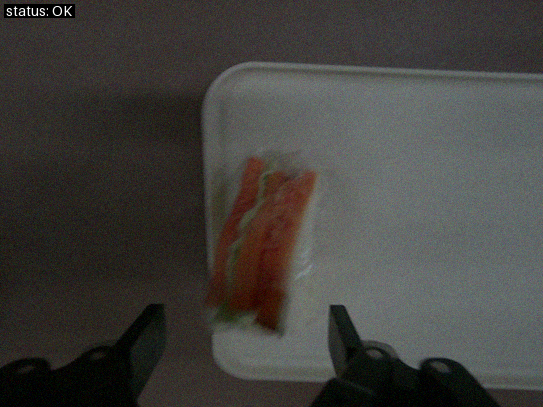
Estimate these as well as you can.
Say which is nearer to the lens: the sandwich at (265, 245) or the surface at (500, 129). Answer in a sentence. Of the sandwich at (265, 245) and the surface at (500, 129), the one in front from the camera's view is the sandwich at (265, 245).
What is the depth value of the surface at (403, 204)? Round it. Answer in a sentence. In this image, the depth of the surface at (403, 204) is roughly 0.25 m.
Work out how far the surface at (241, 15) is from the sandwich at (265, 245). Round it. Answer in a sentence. The direct distance between the surface at (241, 15) and the sandwich at (265, 245) works out to 0.14 m.
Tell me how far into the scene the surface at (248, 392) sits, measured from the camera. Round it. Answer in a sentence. Measured from the camera, the surface at (248, 392) is 0.33 m away.
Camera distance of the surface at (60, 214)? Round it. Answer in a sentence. The camera's distance to the surface at (60, 214) comes out to 0.26 m.
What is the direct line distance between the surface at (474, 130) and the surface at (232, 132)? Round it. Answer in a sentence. The vector from the surface at (474, 130) to the surface at (232, 132) has a length of 0.17 m.
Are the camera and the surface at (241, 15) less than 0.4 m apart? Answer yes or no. yes
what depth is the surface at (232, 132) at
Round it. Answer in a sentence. The surface at (232, 132) has a depth from the camera of 0.23 m.
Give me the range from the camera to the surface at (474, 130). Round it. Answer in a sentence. From the lens, the surface at (474, 130) is about 0.23 m away.
